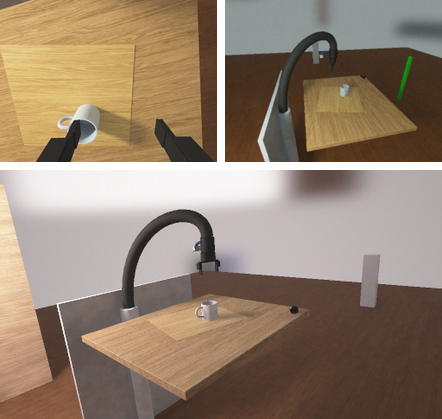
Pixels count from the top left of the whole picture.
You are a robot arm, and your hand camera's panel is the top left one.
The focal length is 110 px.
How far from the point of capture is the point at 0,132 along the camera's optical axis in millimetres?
355

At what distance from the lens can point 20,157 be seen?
0.382 metres

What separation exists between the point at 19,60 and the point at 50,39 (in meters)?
0.108

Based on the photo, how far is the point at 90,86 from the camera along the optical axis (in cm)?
31.0

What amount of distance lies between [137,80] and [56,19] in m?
0.266

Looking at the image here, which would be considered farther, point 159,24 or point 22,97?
point 22,97

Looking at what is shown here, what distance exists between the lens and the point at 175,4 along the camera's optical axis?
25.8cm

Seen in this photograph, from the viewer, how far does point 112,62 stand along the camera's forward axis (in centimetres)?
29.3

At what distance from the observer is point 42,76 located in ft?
0.998

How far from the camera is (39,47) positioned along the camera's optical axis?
0.284 m

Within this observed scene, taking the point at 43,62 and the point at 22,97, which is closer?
the point at 43,62

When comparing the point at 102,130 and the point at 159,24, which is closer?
the point at 159,24

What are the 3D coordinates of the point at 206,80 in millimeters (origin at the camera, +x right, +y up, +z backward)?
(986, 9, -1069)

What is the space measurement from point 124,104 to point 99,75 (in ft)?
0.374

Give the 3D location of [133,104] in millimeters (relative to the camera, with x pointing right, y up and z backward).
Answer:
(77, -72, -326)

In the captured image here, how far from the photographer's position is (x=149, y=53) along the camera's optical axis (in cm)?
28.8

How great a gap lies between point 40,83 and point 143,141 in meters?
0.378
